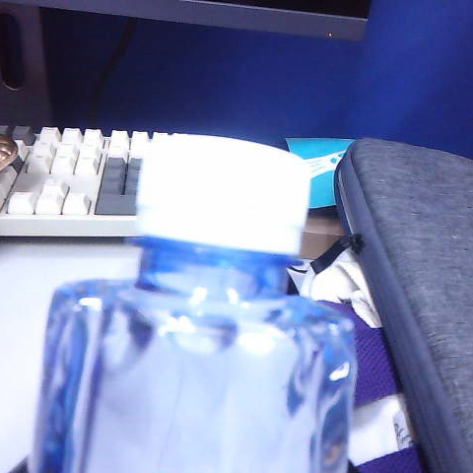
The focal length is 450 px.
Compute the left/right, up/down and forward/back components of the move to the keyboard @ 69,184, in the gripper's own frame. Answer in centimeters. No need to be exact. left by 14 centimeters; down by 8 centimeters; forward by 28 centimeters
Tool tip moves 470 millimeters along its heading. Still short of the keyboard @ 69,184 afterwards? no
